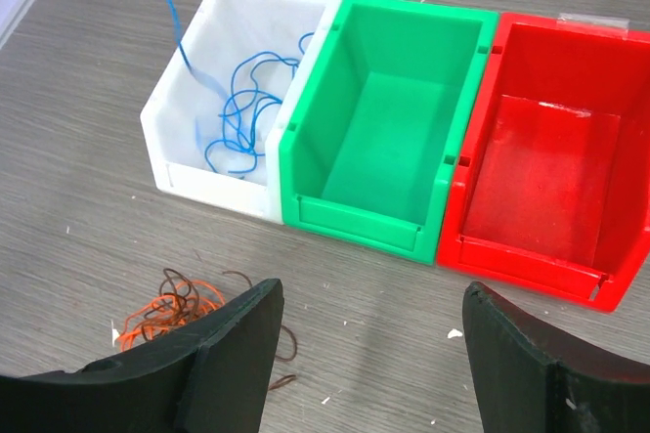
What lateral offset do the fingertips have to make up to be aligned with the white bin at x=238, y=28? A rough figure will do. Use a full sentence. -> In the left-right direction, the white bin at x=238, y=28 is displaced from the claw by 12 cm left.
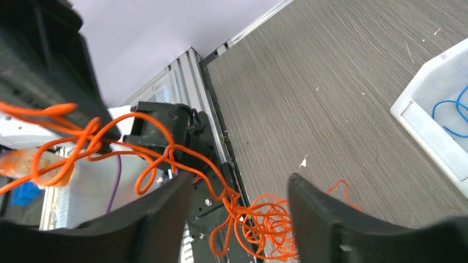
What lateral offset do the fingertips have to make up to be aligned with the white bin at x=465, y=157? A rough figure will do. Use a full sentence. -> In the left-right direction, the white bin at x=465, y=157 is displaced from the claw by 21 cm right.
